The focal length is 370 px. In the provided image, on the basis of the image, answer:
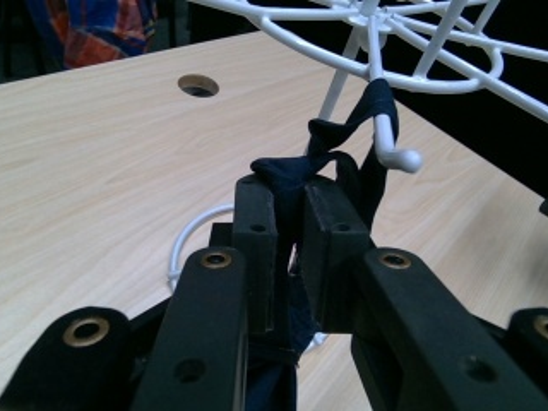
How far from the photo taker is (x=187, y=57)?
0.48 m

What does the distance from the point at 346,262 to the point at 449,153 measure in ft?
1.58

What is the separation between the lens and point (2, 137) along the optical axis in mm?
308

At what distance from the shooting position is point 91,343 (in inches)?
2.24

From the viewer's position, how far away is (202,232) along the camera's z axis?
0.984ft

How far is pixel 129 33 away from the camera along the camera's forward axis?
89.7cm

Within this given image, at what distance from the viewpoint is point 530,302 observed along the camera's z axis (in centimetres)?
35.6

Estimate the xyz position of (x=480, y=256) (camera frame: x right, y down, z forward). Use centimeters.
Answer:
(20.7, 5.1, 38.1)

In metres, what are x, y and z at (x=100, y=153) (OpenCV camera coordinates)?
(-0.157, -0.047, 0.327)

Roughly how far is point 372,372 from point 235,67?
1.594 ft

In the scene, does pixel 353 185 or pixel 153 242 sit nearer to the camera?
pixel 353 185

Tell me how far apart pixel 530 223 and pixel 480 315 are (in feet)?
0.60

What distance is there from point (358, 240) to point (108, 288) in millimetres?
218

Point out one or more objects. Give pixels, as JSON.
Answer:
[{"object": "strap", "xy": [377, 100]}]

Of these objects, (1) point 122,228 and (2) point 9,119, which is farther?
(2) point 9,119

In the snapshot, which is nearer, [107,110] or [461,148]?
[107,110]

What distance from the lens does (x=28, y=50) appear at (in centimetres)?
133.4

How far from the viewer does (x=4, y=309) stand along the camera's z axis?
221 millimetres
